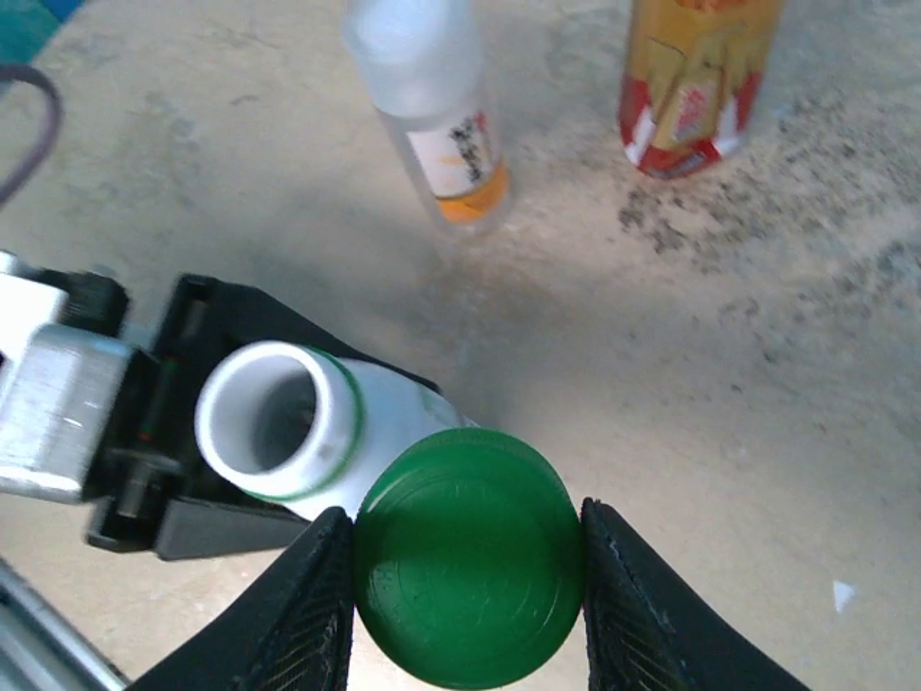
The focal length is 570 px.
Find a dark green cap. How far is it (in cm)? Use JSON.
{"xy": [468, 554], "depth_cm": 9.0}
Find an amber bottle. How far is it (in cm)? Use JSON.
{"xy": [691, 87], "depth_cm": 28.1}
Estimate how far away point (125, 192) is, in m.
0.455
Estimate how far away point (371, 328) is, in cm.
36.5
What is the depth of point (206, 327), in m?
0.200
